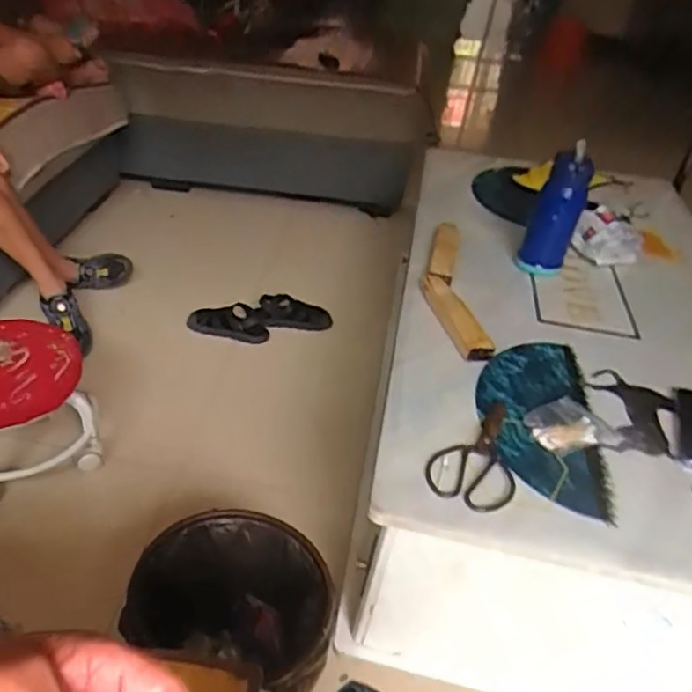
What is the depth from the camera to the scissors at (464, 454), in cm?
78.2
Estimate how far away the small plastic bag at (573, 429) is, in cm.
82.2
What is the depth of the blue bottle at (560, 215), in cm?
113.4
